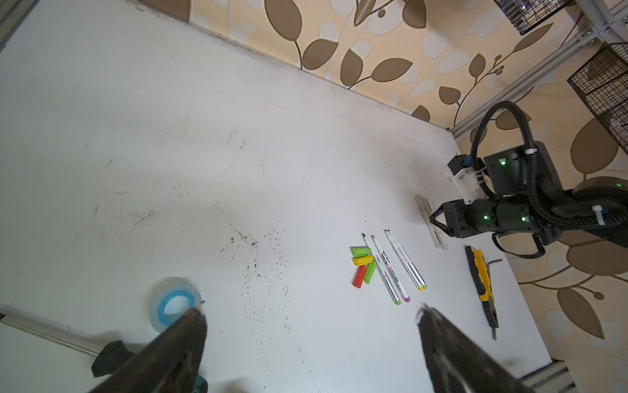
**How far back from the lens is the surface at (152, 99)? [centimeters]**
36.2 cm

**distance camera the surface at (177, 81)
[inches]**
15.7 in

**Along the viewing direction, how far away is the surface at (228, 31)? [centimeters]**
51.6 cm

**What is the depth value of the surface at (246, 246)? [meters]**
0.332 m

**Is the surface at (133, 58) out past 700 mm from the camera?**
nope

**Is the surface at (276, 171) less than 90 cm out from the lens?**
yep

